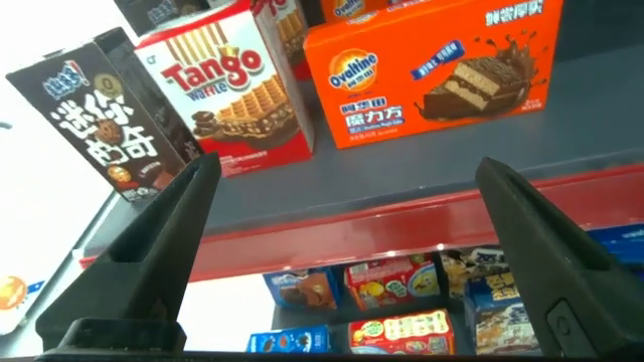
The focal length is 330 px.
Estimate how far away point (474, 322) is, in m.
0.441
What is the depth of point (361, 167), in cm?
27.4
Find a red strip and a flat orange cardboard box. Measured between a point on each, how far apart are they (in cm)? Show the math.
Red strip: at (333, 236), depth ≈ 25.2 cm
Flat orange cardboard box: at (433, 75), depth ≈ 24.6 cm
Difference in the image plane ≈ 14.3 cm
Depth difference = 25.2 - 24.6 = 0.6 cm
Straight-line distance = √(difference in the image plane² + depth difference²) = √(14.3² + 0.6²) = 14.3 cm
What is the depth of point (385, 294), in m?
0.588
